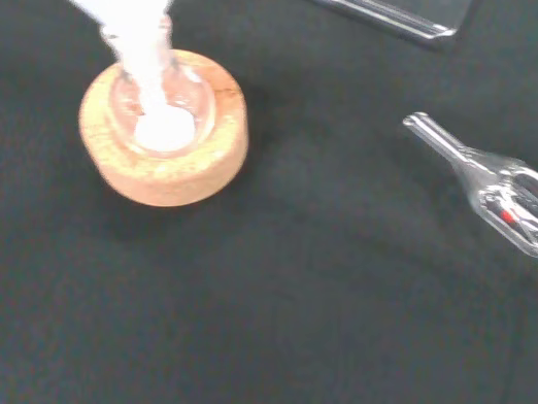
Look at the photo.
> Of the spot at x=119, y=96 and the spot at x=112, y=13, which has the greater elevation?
spot at x=112, y=13
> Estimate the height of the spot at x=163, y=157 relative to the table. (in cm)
2.8
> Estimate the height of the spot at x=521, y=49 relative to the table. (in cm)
0.0
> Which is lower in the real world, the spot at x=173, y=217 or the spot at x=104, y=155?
spot at x=173, y=217
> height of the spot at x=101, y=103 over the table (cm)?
2.9
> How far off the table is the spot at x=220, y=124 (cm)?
2.9
